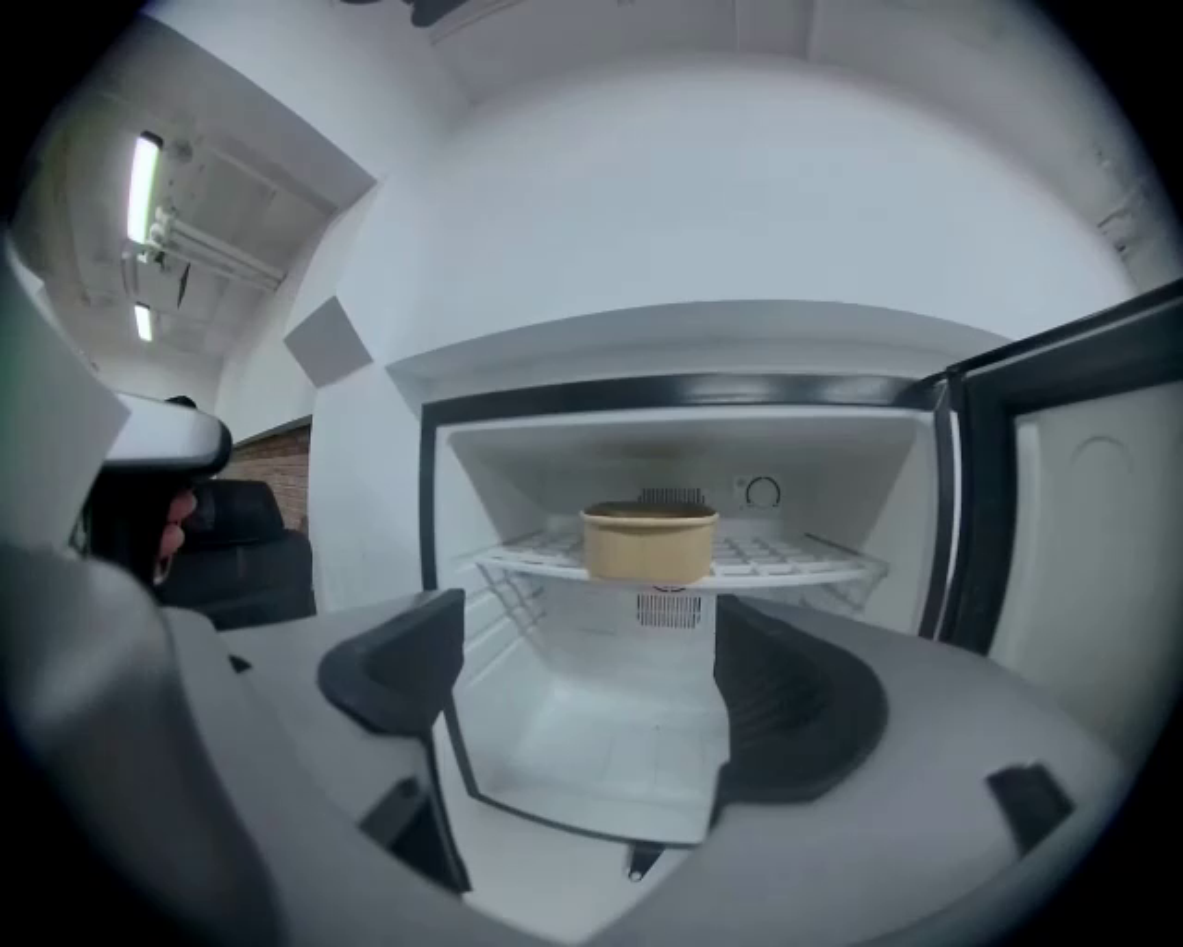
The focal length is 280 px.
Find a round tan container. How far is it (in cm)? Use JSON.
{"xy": [647, 542], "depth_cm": 18.3}
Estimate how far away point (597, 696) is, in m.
0.369
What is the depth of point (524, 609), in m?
0.327
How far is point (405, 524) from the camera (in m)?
0.698
